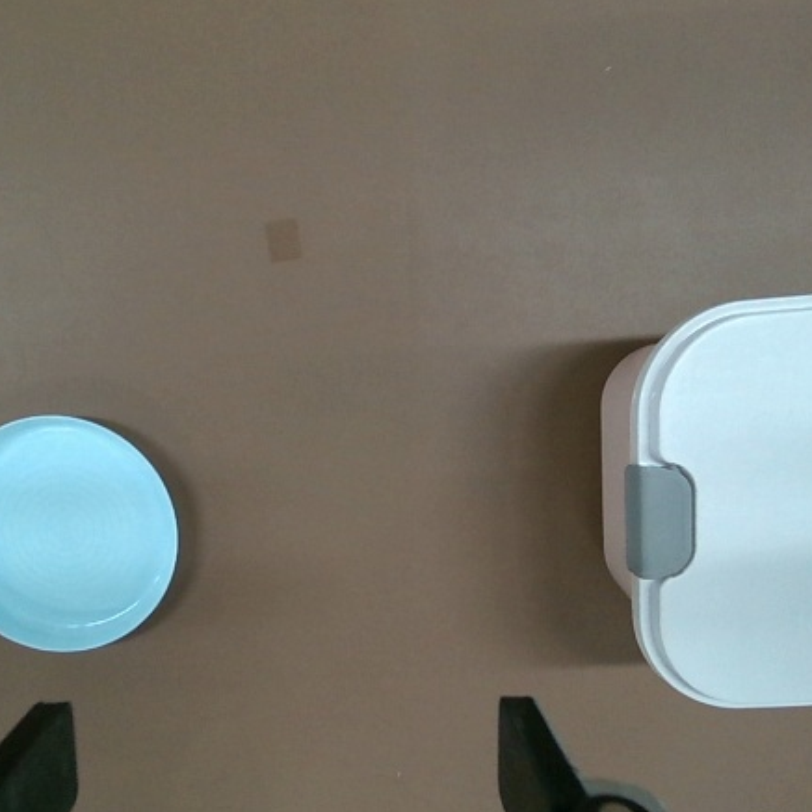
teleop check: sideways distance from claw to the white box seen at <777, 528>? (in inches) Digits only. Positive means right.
+10.1
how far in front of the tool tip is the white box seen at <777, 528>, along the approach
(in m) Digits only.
0.238
